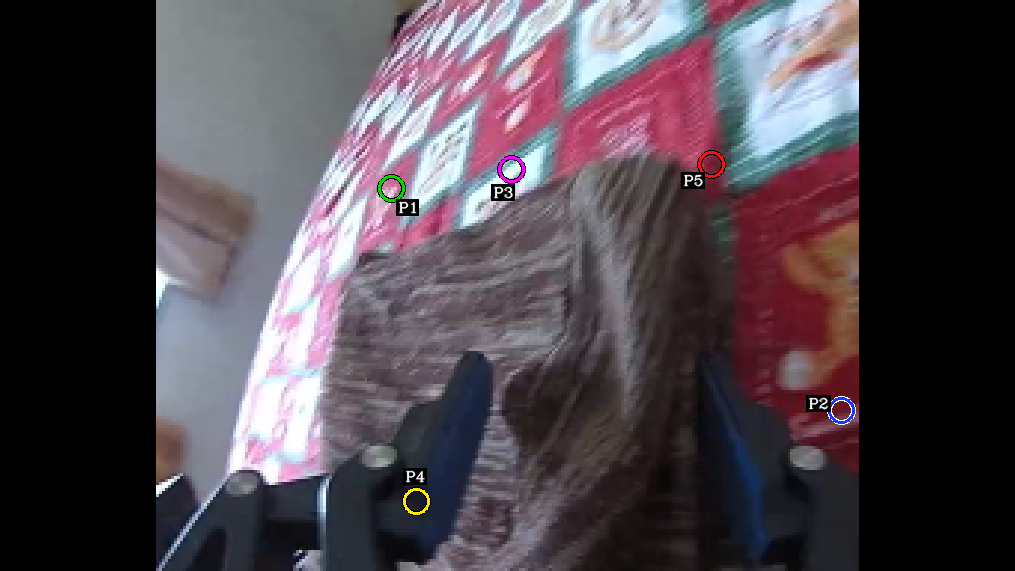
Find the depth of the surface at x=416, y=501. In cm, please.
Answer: 7.2
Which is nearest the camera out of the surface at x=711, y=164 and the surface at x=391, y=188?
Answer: surface at x=711, y=164
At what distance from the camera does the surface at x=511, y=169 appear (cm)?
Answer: 26.5
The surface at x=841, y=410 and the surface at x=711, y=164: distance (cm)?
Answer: 9.4
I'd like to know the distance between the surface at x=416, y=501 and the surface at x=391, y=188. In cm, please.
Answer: 39.7
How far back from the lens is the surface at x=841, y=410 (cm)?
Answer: 8.2
